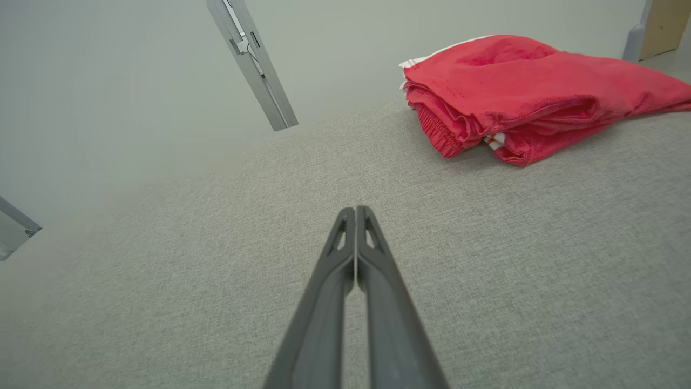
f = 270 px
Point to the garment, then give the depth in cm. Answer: [518, 91], 21.1 cm
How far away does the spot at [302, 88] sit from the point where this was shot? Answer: roughly 70.8 cm
